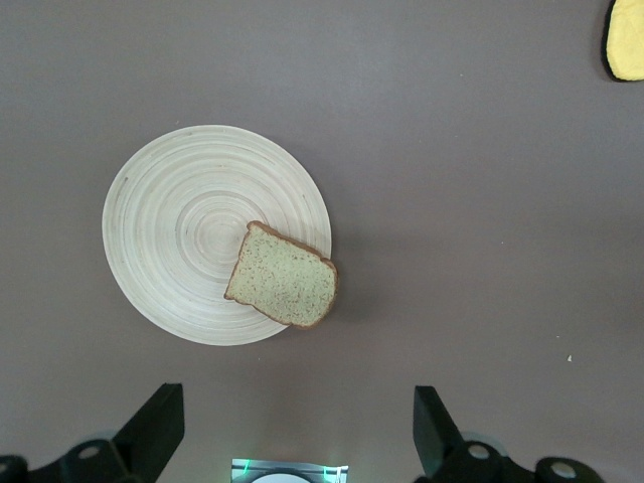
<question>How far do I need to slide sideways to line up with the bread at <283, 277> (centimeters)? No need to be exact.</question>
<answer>5 cm left</answer>
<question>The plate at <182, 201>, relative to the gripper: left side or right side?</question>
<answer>left</answer>
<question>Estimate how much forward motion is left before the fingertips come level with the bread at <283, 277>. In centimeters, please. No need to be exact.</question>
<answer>35 cm</answer>
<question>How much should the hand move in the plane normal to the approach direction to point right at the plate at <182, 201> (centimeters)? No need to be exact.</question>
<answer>18 cm left; 9 cm up</answer>
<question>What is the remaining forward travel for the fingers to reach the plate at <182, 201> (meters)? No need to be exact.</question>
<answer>0.37 m</answer>
